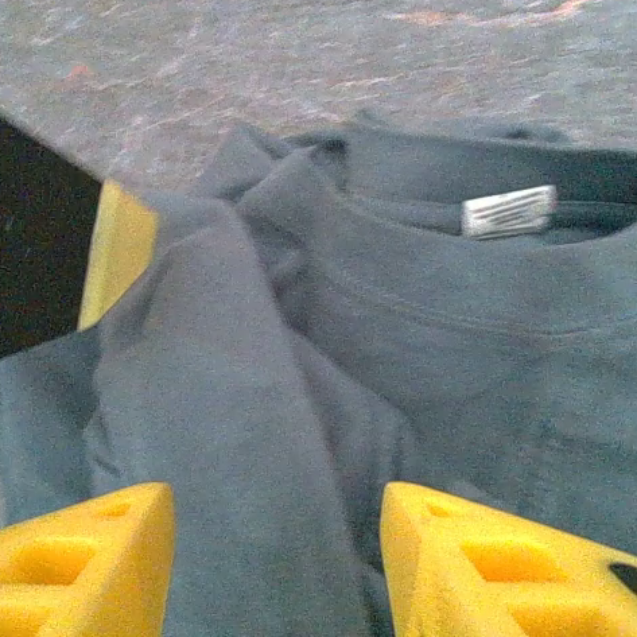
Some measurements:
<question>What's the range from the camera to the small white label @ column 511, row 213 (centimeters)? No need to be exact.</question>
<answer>About 17cm.</answer>
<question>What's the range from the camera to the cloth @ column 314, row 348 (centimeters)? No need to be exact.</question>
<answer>About 19cm.</answer>
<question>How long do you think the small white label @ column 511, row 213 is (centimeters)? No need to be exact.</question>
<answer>Looks like 3cm.</answer>
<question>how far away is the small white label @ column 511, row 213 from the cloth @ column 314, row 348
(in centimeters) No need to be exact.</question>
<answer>It comes to 8cm.</answer>
